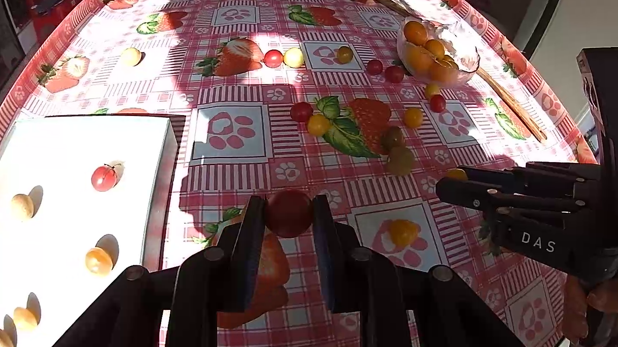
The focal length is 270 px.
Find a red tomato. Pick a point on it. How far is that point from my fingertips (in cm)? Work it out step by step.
Where the fingertips would meet: at (287, 204), depth: about 13.1 cm
Red tomato: at (289, 213), depth: about 11.0 cm
Forward = object depth - fingertip depth = 11.0 - 13.1 = -2.1 cm
Right of the fingertips: about 0.1 cm
Down from the fingertips: about -0.1 cm
Distance = sqrt(forward^2 + right^2 + down^2) = sqrt((-2.1)^2 + 0.1^2 + (-0.1)^2) = 2.1 cm
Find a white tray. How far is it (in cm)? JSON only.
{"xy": [70, 142], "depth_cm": 19.8}
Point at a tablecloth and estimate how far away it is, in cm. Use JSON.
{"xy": [243, 21], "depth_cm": 37.0}
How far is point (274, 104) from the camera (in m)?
0.26
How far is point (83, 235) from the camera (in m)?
0.15
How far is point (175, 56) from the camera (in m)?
0.31
